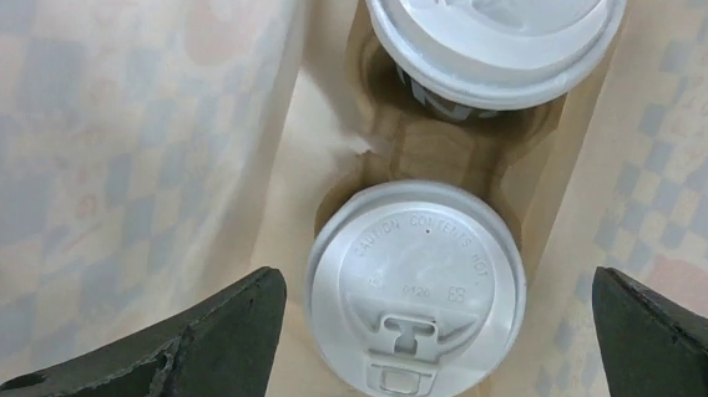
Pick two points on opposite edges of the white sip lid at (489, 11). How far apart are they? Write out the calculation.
Actual size: about 8.4 cm
Opposite edges: (369, 11), (622, 11)
Size in pixels = 622 - 369 = 253 px
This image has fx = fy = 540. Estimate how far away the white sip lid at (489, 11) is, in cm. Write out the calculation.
Depth = focal length * actual size / size in pixels = 540 * 8.4 / 253 = 17.9 cm
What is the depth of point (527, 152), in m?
0.258
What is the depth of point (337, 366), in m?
0.204
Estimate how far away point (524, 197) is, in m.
0.268
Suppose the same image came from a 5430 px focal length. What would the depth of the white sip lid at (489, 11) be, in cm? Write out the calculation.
Depth = focal length * actual size / size in pixels = 5430 * 8.4 / 253 = 180.3 cm
